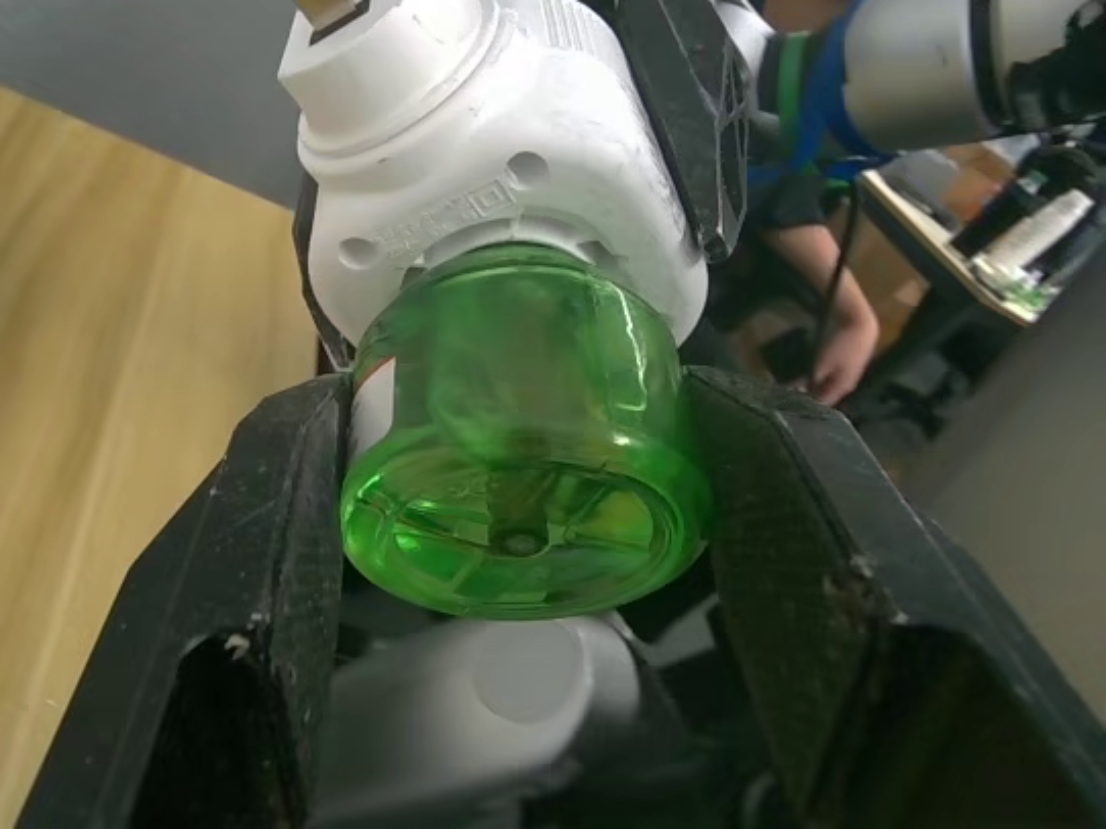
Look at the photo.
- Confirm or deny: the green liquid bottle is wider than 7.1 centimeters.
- no
